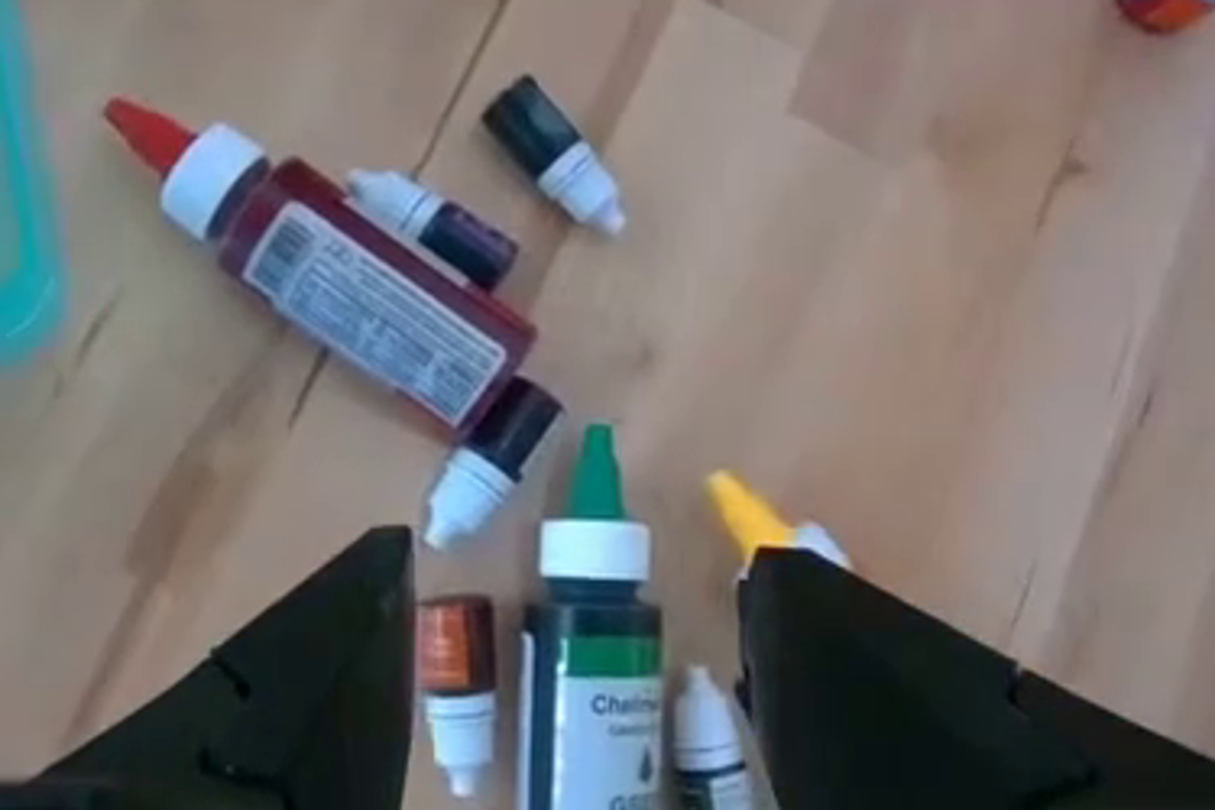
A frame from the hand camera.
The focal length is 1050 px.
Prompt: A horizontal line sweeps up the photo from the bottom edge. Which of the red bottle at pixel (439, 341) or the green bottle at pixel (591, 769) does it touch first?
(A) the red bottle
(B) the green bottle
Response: B

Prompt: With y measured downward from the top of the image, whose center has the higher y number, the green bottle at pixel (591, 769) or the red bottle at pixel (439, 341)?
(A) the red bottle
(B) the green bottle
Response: B

